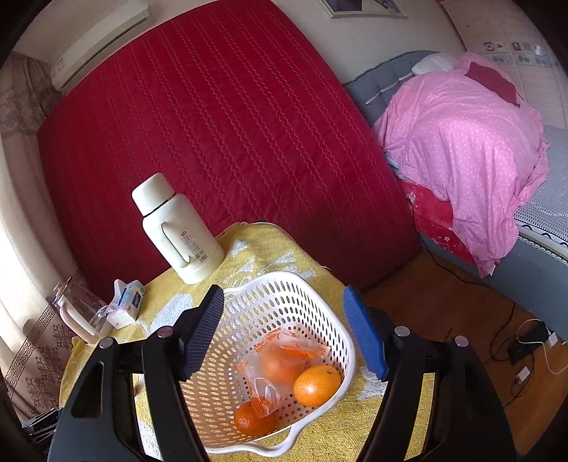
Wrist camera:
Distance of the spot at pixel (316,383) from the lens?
It's 144 millimetres away.
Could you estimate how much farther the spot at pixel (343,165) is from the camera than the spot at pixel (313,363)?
It's 787 millimetres farther away.
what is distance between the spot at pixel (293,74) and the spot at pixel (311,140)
Just about 377 millimetres.
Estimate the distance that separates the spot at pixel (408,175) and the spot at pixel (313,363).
Around 1106 millimetres.
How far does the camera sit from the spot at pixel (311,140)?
The depth is 932 millimetres.
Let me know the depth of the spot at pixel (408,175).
It's about 972 millimetres away.
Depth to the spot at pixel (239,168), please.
It's about 917 millimetres away.
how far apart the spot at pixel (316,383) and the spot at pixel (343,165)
Close to 962 millimetres.
